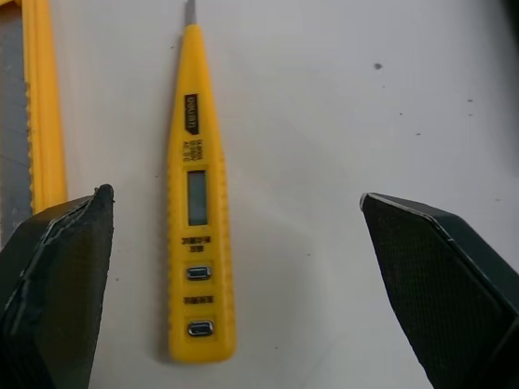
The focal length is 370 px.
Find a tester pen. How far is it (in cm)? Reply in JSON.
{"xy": [196, 203], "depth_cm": 11.1}
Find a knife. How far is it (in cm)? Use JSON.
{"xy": [6, 147], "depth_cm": 11.8}
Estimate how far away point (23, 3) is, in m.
0.134
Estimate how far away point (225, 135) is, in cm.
12.6
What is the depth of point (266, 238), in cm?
11.7
